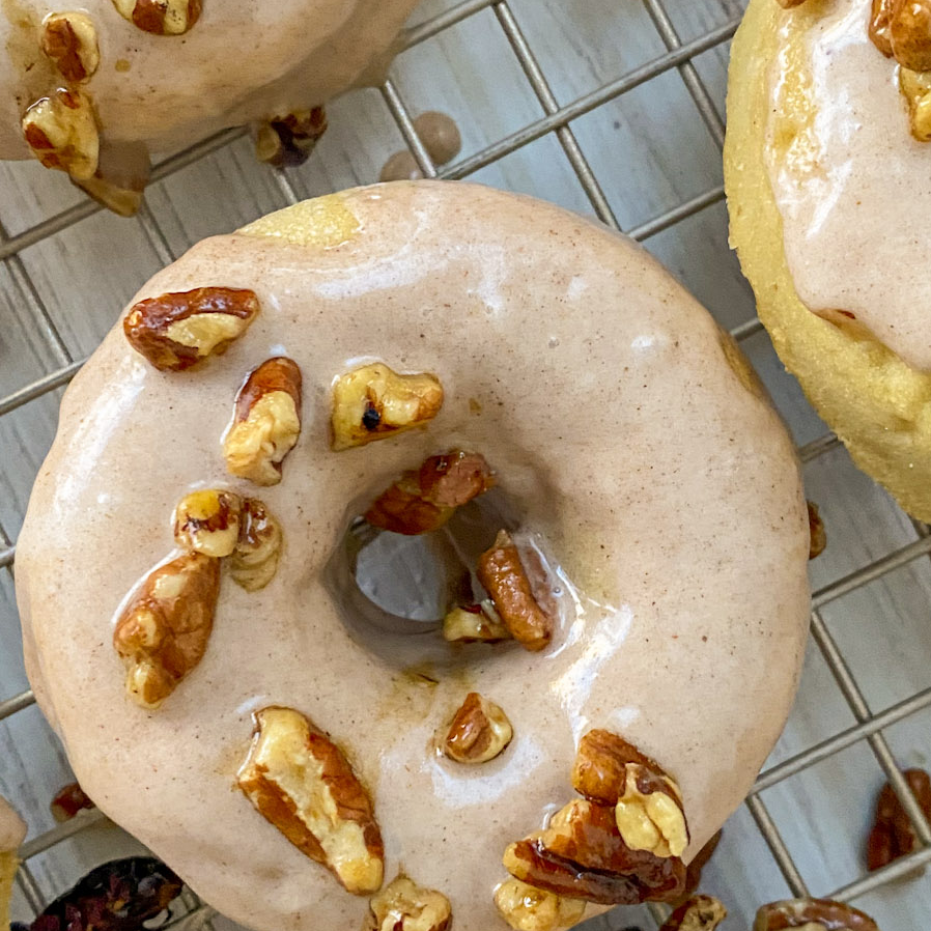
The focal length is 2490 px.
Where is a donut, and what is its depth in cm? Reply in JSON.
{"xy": [457, 494], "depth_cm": 24.5}
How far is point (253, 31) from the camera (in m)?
0.24
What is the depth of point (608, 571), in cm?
24.2
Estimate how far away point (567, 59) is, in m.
0.28
